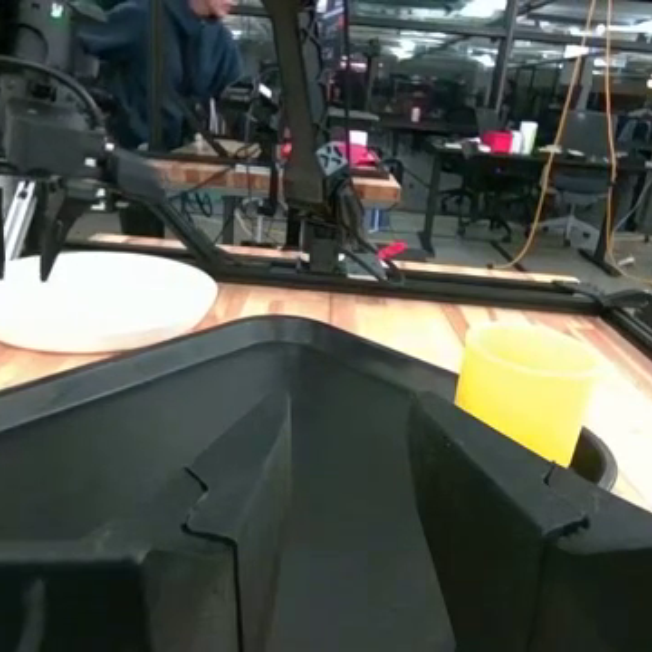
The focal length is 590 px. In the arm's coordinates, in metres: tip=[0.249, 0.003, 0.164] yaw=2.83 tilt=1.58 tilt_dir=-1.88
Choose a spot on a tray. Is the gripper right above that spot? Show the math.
Tray: at (95, 451)
Spot straight below the gripper: below the image
Offset right in the image ≈ -0.145 m
Offset up in the image ≈ 0.245 m
Image right, in the arm's axes = (cos(yaw), sin(yaw)) = (cos(2.83), sin(2.83)) = (-0.952, 0.307)
Image up, in the arm's axes = (-sin(yaw), cos(yaw)) = (-0.307, -0.952)
Move = offset right * image right + offset up * image up = -0.145 * (-0.952, 0.307) + 0.245 * (-0.307, -0.952) = (0.063, -0.278) m
New position = tip + move = (0.249, 0.003) + (0.063, -0.278) = (0.312, -0.275) m
Distance to move = sqrt(0.063^2 + (-0.278)^2) = 0.285 m
Lined up (within 0.02 m)? 0.285 >= 0.02, so no
